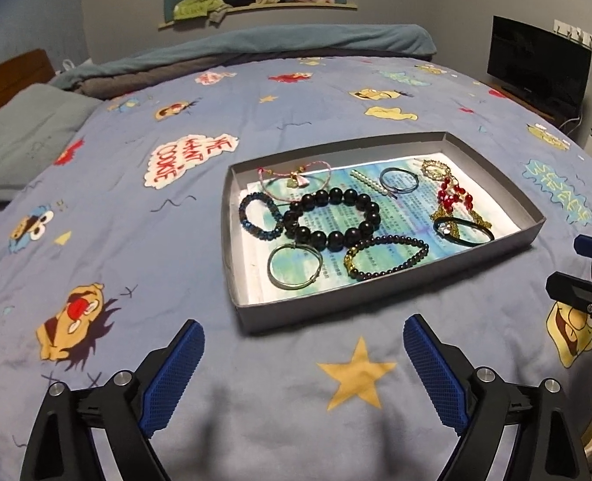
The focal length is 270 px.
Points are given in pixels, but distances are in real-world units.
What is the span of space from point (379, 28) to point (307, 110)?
0.942m

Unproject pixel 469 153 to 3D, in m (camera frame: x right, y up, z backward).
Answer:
(0.219, 0.113, -0.278)

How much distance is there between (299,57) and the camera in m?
0.952

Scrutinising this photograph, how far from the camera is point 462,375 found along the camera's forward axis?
0.067 meters

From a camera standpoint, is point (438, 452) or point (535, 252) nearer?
point (438, 452)

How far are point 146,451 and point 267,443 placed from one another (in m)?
0.113

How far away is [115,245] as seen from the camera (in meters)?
0.255

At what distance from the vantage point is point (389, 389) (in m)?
0.149

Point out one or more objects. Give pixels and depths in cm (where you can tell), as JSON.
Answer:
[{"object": "dark screen", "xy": [537, 61]}, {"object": "cluttered window ledge", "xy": [260, 6]}, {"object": "bed", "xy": [260, 112], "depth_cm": 48.1}]

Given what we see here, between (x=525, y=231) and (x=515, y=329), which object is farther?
(x=525, y=231)

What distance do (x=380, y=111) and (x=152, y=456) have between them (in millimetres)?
532

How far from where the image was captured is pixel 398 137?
307mm

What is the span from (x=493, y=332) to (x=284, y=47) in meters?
1.185

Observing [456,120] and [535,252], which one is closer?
[535,252]

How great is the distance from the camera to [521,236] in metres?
0.178

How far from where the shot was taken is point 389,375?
0.154 m

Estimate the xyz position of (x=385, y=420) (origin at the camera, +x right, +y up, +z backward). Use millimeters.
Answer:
(56, -114, -136)

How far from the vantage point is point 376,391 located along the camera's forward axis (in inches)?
5.86
